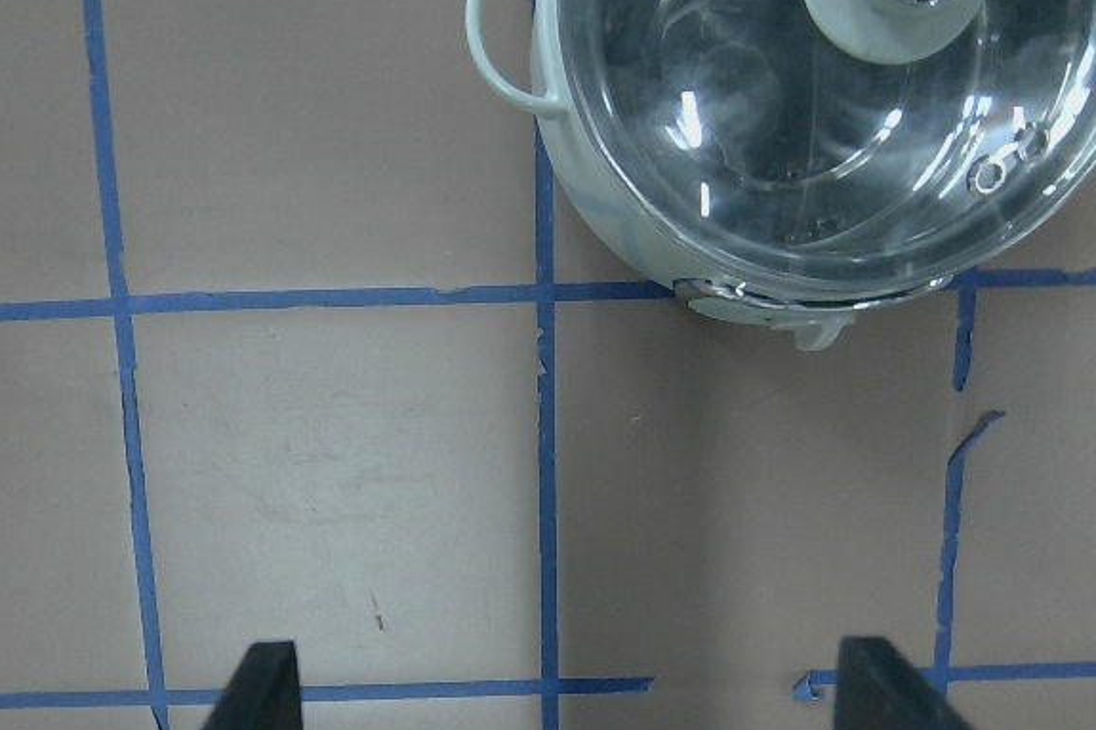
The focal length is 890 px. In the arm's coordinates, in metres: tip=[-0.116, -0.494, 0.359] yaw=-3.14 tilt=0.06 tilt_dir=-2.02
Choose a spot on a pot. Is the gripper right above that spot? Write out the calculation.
Pot: pixel (639, 250)
Going straight down, the gripper lands at: (518, 422)
Offset right in the image ~ 0.055 m
Offset up in the image ~ 0.090 m
Image right, in the arm's axes = (cos(yaw), sin(yaw)) = (cos(-3.14), sin(-3.14)) = (-1.000, -0.002)
Image up, in the arm's axes = (-sin(yaw), cos(yaw)) = (0.002, -1.000)
Move = offset right * image right + offset up * image up = 0.055 * (-1.000, -0.002) + 0.090 * (0.002, -1.000) = (-0.055, -0.090) m
Goal = tip + move = (-0.116, -0.494) + (-0.055, -0.090) = (-0.171, -0.584) m
Length of the move = sqrt((-0.055)**2 + (-0.090)**2) = 0.105 m
Lined up (within 0.02 m)? 0.105 >= 0.02, so no
